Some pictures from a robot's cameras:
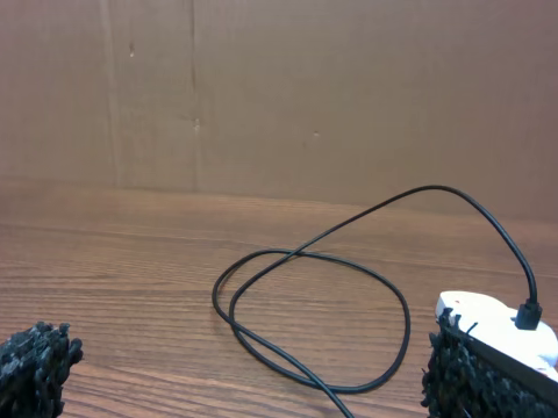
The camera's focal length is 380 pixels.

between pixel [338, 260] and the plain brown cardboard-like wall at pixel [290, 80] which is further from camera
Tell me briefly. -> The farther one is the plain brown cardboard-like wall at pixel [290, 80].
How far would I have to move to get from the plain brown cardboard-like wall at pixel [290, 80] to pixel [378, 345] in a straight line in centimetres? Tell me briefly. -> roughly 39.2 cm
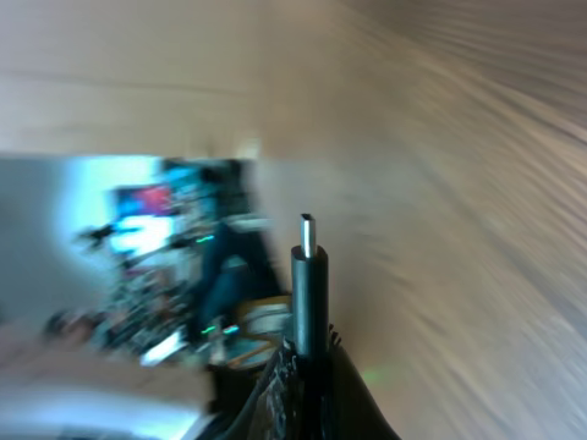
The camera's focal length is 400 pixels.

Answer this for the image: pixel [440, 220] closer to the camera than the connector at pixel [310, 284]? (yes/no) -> No
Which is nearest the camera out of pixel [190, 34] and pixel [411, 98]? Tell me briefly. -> It looks like pixel [411, 98] is nearer.
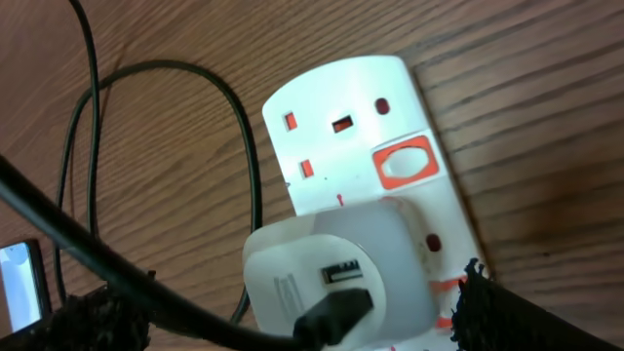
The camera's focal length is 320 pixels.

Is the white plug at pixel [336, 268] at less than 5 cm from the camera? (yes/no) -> No
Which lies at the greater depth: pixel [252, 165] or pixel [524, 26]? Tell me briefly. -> My answer is pixel [252, 165].
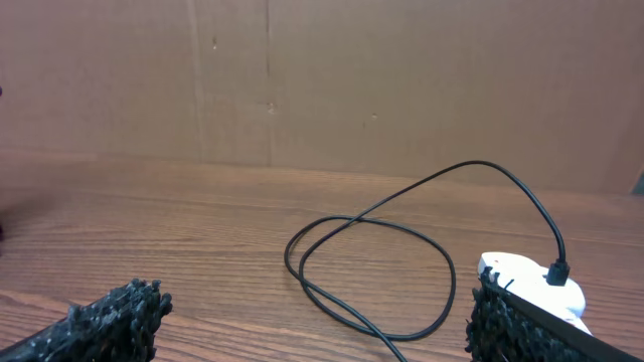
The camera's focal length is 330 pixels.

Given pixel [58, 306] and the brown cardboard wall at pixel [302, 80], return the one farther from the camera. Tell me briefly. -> The farther one is the brown cardboard wall at pixel [302, 80].
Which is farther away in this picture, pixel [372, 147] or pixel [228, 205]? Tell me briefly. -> The farther one is pixel [372, 147].
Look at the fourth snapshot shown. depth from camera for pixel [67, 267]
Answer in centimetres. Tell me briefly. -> 37.3 cm or so.
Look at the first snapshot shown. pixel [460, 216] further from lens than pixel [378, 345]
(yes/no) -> Yes
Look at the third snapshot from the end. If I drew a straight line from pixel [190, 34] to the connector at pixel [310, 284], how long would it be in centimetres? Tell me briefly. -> Approximately 76.3 cm.
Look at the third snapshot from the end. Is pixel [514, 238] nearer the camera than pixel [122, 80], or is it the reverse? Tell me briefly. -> Pixel [514, 238], by the look of it.
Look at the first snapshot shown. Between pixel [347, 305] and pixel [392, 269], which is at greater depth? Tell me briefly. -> Pixel [392, 269] lies farther out.
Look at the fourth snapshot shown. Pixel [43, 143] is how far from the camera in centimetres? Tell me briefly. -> Estimated at 71.1 cm.
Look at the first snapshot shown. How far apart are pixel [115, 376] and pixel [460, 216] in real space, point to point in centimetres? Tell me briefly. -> I'd say 54.2 cm.
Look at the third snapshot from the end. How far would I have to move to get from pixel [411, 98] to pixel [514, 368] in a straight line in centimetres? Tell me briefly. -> I get 19.7 cm.
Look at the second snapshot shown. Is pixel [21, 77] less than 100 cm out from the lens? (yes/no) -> Yes
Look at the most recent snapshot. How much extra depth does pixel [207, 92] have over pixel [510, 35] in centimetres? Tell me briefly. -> Pixel [207, 92] is farther by 10.6 cm.
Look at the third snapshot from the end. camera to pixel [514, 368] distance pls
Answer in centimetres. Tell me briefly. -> It's roughly 21.5 cm from the lens.
